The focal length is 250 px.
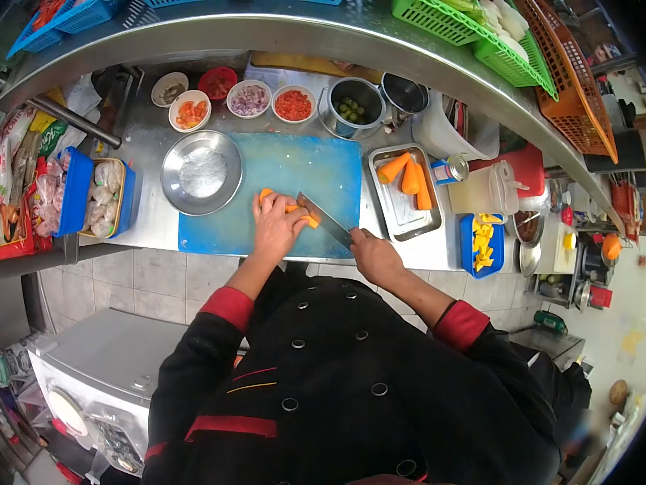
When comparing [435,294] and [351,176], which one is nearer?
[435,294]

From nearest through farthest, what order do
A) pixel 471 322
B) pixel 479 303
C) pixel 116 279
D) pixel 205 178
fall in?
pixel 471 322
pixel 205 178
pixel 116 279
pixel 479 303

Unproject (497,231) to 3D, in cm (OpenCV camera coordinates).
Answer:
(58.7, -3.6, 68.7)

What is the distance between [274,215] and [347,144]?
275 mm

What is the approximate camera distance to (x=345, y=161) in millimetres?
601

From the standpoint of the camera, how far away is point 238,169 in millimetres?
526

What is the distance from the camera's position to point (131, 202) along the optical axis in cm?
49.6

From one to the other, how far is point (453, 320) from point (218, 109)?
0.711 meters

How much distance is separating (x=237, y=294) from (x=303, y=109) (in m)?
0.461

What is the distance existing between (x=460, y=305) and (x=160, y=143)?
78.0cm

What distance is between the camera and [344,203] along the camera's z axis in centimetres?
60.8

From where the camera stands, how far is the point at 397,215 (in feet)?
2.156

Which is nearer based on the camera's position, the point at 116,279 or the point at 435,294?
the point at 435,294

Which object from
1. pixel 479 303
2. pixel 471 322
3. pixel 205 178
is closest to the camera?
pixel 471 322

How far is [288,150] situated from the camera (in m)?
0.574

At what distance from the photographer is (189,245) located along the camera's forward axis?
539 mm

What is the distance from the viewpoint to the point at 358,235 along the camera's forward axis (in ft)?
1.590

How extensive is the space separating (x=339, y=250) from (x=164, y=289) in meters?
1.285

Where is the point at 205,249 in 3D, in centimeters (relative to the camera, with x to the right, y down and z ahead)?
(-28.0, 1.6, 54.6)

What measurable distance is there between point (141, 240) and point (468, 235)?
90.4cm

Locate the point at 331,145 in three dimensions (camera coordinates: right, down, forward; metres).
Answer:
(0.025, -0.245, 0.596)

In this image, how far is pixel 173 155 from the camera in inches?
19.24
